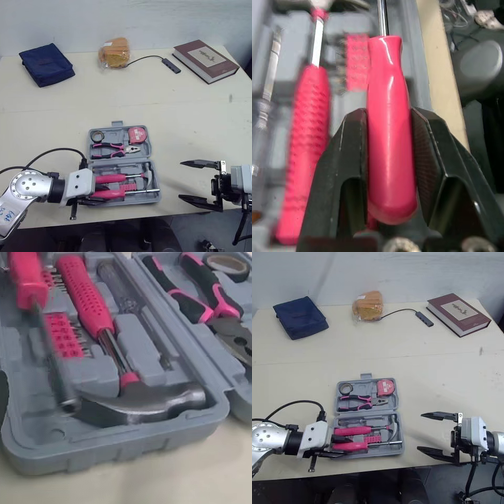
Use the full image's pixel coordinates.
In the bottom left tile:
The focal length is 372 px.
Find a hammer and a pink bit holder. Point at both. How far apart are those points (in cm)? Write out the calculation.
Hammer: pixel (139, 398), depth ≈ 20.5 cm
Pink bit holder: pixel (63, 334), depth ≈ 23.6 cm
Offset in the image plane ≈ 5.9 cm
Depth offset = 23.6 − 20.5 = 3.1 cm
Distance = √(offset in the image plane² + depth offset²) = √(5.9² + 3.1²) = 6.7 cm
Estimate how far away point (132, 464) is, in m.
0.192
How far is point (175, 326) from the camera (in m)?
0.258
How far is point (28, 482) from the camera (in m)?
0.178
